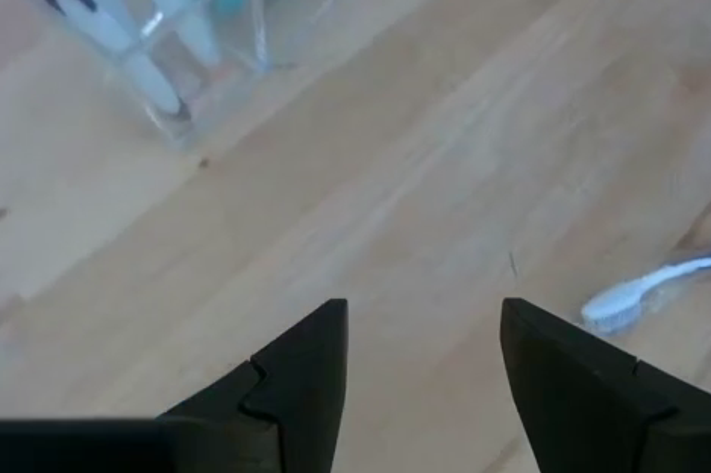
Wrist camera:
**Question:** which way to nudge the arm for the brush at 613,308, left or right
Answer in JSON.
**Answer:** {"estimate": "right"}

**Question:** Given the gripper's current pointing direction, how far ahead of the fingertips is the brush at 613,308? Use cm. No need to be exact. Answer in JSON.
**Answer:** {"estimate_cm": 11}

